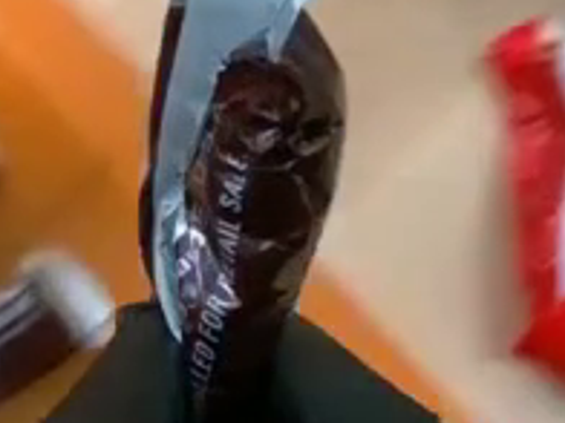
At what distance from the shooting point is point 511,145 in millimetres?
228

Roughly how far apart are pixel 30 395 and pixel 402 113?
0.11 m

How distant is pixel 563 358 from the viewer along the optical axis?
206 mm

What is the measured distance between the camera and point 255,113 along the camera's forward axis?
77mm

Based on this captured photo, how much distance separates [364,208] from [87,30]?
81mm

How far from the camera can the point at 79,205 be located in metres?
0.22

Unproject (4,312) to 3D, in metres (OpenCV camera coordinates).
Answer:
(-0.056, 0.021, 0.184)

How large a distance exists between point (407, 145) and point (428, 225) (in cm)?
2.0

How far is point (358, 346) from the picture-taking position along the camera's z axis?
0.716ft

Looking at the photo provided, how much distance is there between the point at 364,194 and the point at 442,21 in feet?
0.16

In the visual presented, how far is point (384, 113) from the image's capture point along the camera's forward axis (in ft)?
0.76

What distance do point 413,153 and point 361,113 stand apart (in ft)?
0.05

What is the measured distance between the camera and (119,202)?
0.726 ft

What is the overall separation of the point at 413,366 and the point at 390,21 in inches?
3.30

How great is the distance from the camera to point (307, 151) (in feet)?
0.25

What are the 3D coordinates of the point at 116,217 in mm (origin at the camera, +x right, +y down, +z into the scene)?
(-40, 1, 220)

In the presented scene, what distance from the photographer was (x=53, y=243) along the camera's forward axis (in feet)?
0.71

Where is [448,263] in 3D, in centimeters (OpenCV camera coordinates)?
(3.7, 1.2, 22.4)
